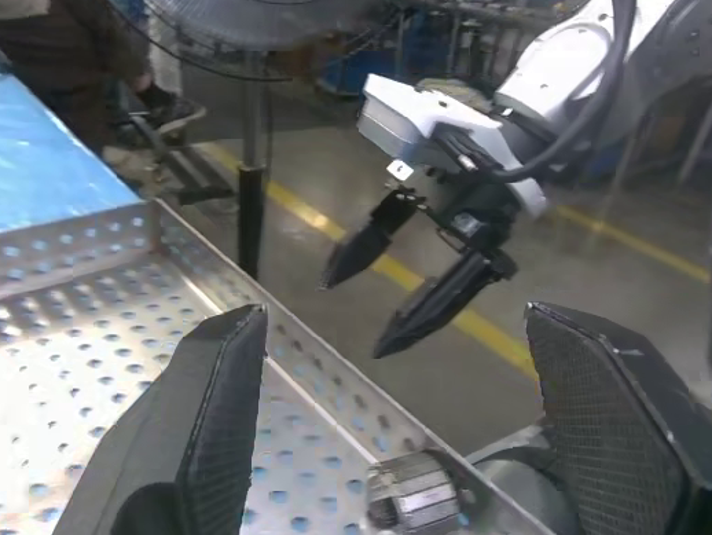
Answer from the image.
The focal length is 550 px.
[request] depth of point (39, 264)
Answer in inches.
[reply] 12.2
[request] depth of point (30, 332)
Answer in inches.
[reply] 10.9
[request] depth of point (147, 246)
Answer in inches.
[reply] 13.6
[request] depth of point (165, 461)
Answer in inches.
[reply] 2.4
